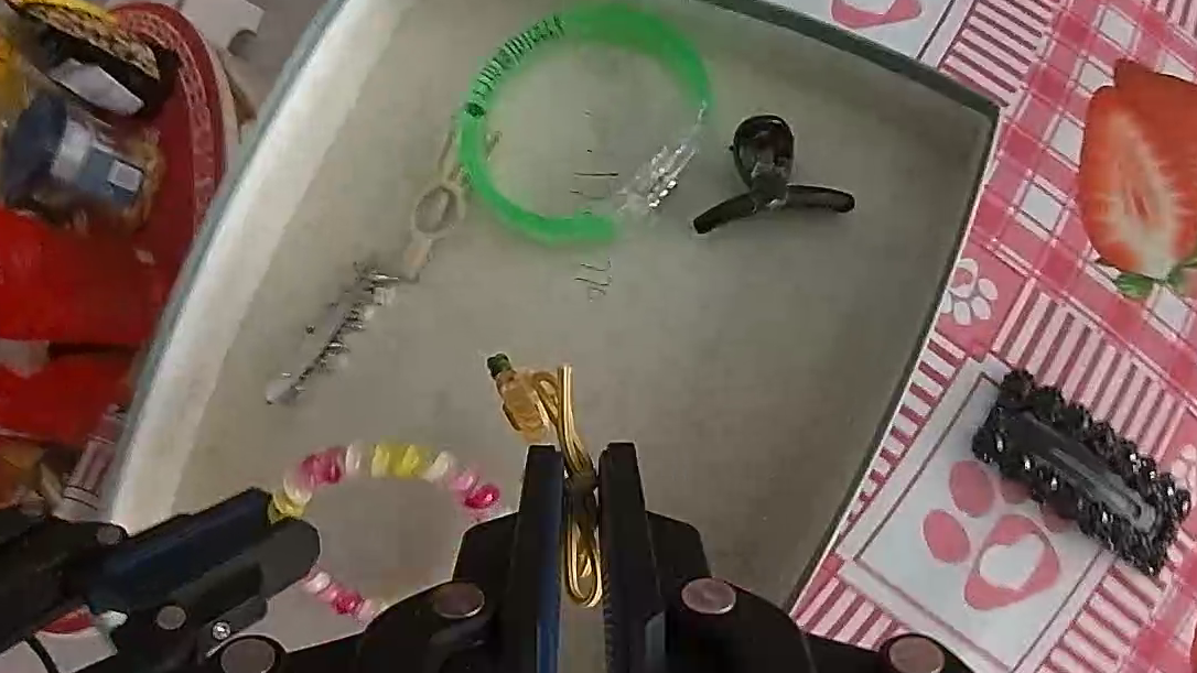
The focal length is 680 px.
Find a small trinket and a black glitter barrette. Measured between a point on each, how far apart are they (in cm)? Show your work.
Small trinket: pixel (759, 139), depth ≈ 16.9 cm
Black glitter barrette: pixel (1078, 467), depth ≈ 14.2 cm
Gap across the image ≈ 12.4 cm
Depth gap = 16.9 - 14.2 = 2.7 cm
Distance = sqrt(gap across the image^2 + depth gap^2) = sqrt(12.4^2 + 2.7^2) = 12.7 cm
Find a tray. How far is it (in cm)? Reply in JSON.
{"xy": [754, 353], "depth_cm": 17.7}
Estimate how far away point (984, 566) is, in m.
0.151
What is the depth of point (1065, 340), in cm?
15.5
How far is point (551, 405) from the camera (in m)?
0.129
